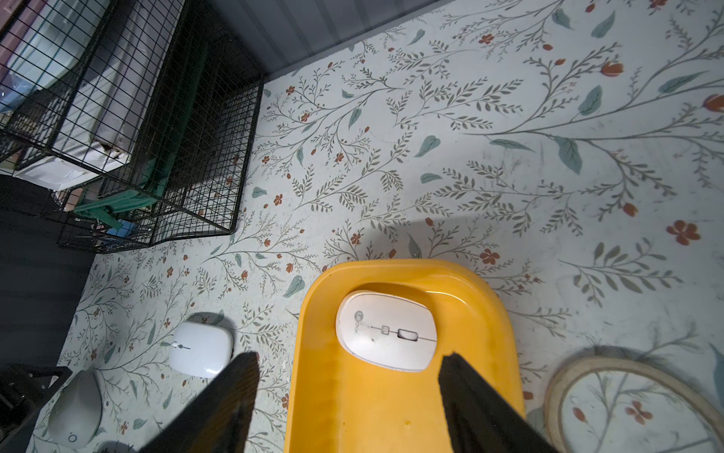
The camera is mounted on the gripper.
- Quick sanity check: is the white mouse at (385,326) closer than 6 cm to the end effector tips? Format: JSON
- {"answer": false}
